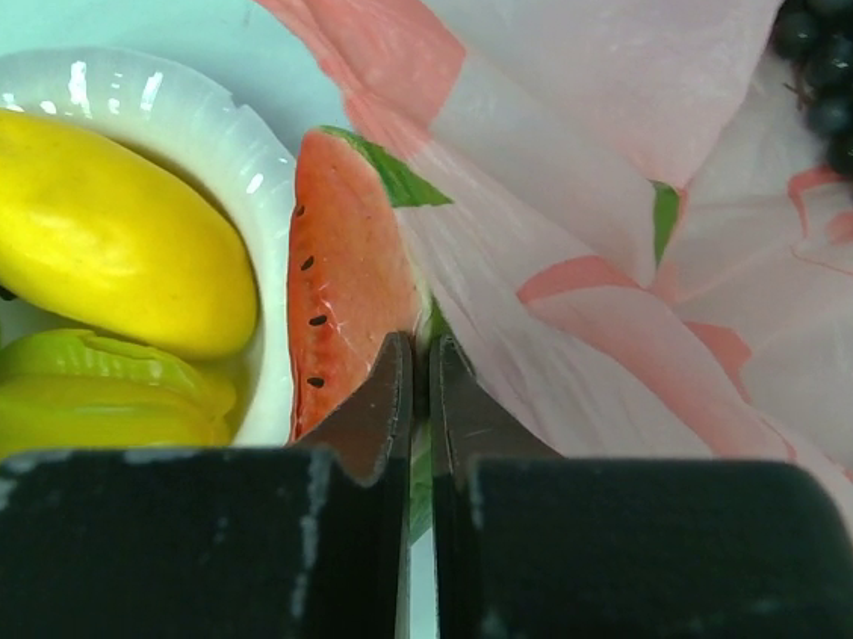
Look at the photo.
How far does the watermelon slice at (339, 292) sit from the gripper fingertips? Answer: 2.8 centimetres.
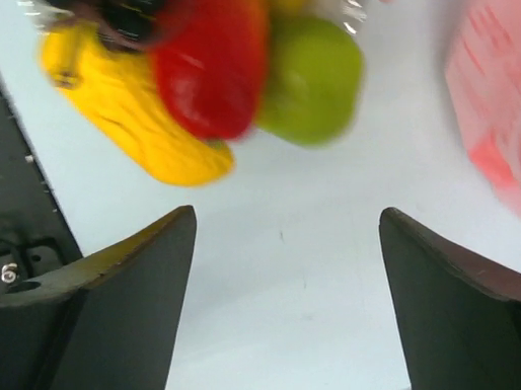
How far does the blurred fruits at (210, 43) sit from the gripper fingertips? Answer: 8.5 centimetres.
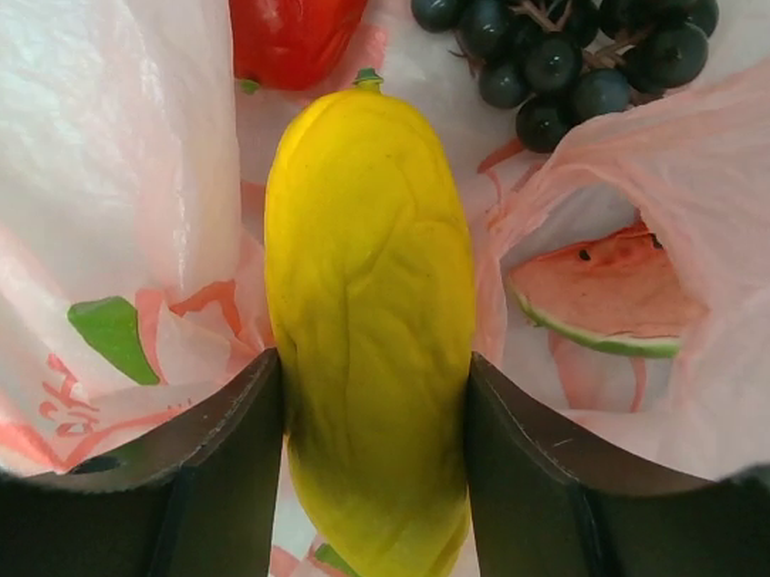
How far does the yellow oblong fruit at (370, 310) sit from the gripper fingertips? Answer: 3.7 centimetres.
